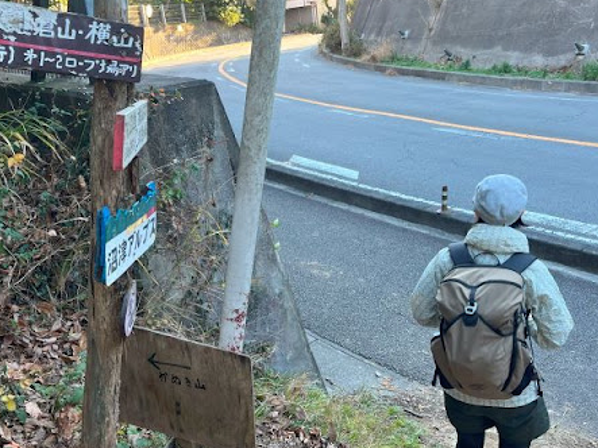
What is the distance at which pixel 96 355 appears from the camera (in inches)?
85.1

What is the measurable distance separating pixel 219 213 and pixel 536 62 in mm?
16617

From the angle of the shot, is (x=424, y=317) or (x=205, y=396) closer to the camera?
(x=205, y=396)

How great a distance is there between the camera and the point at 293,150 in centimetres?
1053

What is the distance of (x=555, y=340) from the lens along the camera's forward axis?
9.42 ft

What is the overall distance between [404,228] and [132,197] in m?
5.36

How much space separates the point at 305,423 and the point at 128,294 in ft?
5.51

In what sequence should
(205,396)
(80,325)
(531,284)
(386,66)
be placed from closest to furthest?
(205,396) < (531,284) < (80,325) < (386,66)

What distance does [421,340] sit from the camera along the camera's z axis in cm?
508

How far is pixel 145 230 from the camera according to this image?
2271mm

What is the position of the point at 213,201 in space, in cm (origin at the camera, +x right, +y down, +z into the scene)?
(-52, -14, 432)

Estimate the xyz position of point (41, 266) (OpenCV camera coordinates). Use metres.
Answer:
(-1.35, 0.22, 3.70)

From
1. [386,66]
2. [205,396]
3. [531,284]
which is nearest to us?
[205,396]

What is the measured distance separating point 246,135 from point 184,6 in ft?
130

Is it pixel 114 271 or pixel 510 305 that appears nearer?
pixel 114 271

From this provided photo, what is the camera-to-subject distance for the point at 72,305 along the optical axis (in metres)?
3.76

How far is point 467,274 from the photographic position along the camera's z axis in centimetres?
275

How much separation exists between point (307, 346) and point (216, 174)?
3.95 ft

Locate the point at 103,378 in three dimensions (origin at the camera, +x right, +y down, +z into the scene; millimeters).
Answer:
(-605, 477, 2187)

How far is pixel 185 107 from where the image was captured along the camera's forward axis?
4231mm

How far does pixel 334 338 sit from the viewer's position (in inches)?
203

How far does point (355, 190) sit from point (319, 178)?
68 cm

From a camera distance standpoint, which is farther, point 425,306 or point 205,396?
point 425,306
